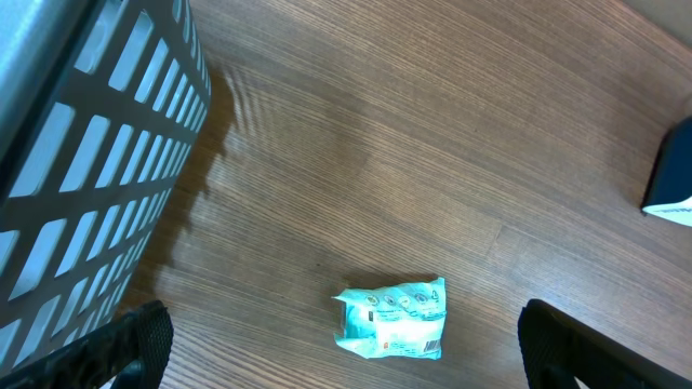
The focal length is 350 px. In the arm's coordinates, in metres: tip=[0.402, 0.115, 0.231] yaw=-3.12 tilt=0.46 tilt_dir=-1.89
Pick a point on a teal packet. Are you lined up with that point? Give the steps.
Teal packet: pixel (393, 317)
Spot straight below the gripper: (304, 224)
Offset right in the picture: about 0.077 m
Offset up in the picture: about -0.081 m
Picture right, in the arm's axes = (cos(yaw), sin(yaw)) = (cos(-3.12), sin(-3.12)) = (-1.000, -0.022)
Picture up, in the arm's axes = (-sin(yaw), cos(yaw)) = (0.022, -1.000)
Move = offset right * picture right + offset up * picture up = 0.077 * (-1.000, -0.022) + (-0.081) * (0.022, -1.000) = (-0.079, 0.079) m
Goal = tip + move = (0.402, 0.115) + (-0.079, 0.079) = (0.323, 0.194) m
Distance to move = sqrt((-0.079)^2 + 0.079^2) = 0.112 m
Lined up (within 0.02 m)? 0.112 >= 0.02, so no
